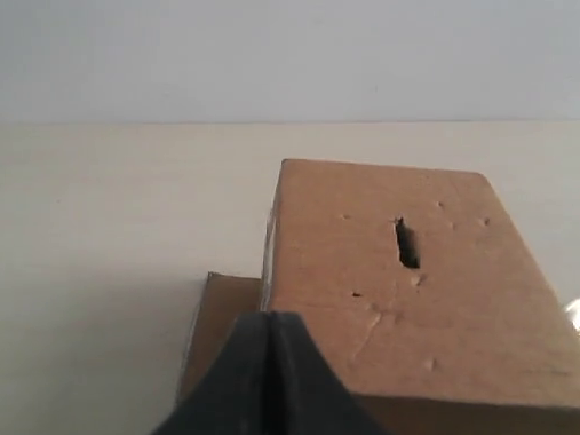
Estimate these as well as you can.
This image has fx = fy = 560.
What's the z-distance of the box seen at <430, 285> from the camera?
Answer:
271 millimetres
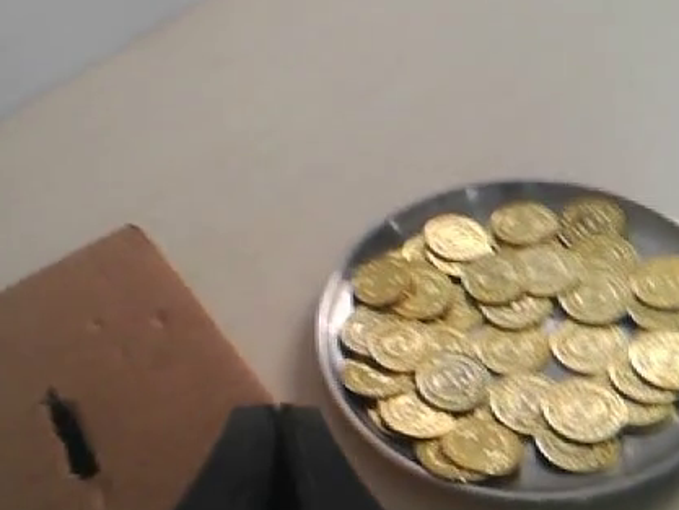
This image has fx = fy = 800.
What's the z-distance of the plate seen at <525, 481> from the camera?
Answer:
351 millimetres
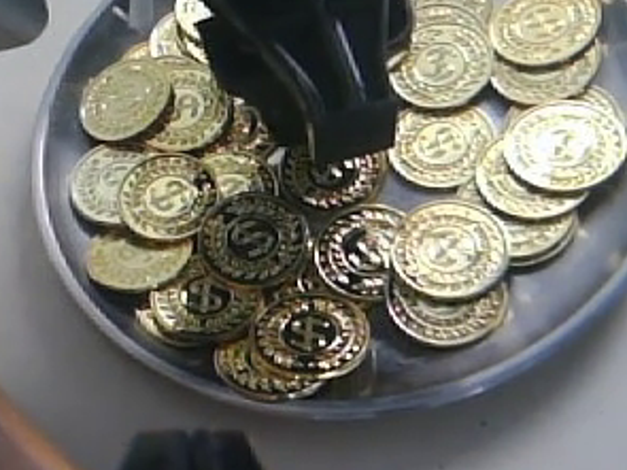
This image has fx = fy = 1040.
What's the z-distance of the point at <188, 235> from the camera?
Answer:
326 millimetres
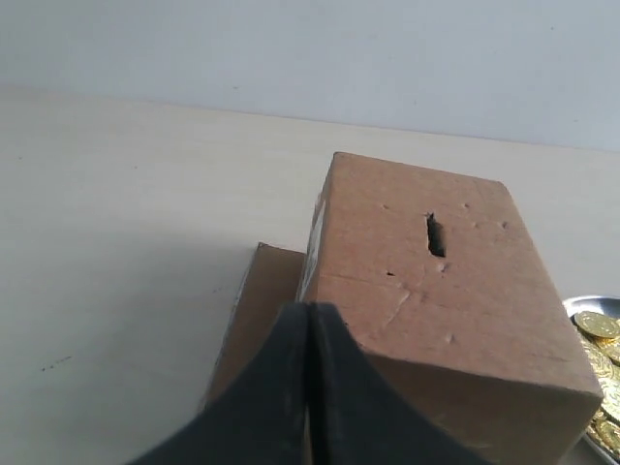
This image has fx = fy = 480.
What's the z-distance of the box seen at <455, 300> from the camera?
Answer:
245 millimetres
